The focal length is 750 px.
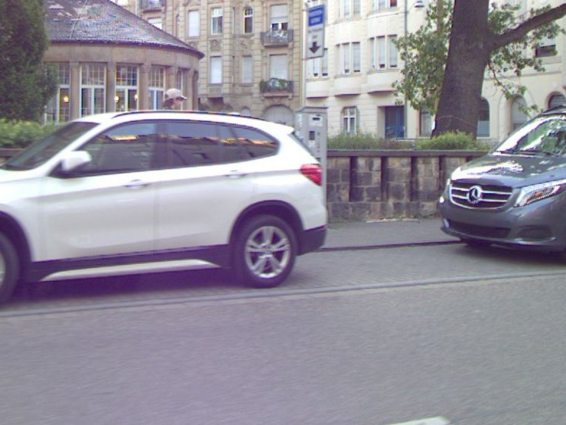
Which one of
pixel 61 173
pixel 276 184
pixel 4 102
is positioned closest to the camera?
pixel 61 173

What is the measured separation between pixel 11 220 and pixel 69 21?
1043 inches

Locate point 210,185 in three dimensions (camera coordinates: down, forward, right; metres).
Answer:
(-0.24, 6.86, -0.67)

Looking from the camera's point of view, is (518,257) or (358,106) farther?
(358,106)

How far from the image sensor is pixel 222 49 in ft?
189

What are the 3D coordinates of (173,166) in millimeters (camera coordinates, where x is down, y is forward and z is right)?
(-393, 6701, -995)

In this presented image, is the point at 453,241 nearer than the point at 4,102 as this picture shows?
Yes

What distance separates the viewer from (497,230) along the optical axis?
9243mm

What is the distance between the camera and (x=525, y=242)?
9142mm

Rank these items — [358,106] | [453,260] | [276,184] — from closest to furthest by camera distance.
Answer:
[276,184], [453,260], [358,106]

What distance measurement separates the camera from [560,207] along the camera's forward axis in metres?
8.99

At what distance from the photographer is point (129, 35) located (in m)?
30.2

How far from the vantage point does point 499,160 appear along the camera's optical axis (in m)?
9.57

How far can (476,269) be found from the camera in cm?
835

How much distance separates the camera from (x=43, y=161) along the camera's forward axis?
6.13 meters

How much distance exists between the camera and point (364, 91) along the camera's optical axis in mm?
49536

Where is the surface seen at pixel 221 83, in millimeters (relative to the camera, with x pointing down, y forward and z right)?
(-9629, 57852, -4853)

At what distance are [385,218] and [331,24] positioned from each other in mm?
41353

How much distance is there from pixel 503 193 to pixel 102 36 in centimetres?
2370

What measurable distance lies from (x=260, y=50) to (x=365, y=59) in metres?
11.6

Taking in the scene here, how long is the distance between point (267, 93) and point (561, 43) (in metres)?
25.9

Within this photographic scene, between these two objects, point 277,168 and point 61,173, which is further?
point 277,168

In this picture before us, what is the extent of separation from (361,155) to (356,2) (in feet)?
129
